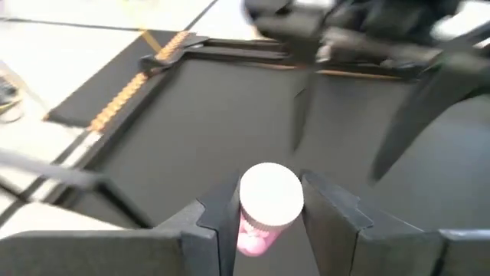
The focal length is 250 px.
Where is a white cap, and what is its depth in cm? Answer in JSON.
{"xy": [271, 188], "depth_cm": 9.4}
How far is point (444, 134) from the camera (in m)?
0.388
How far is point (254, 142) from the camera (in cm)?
41.1
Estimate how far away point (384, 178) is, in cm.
34.7
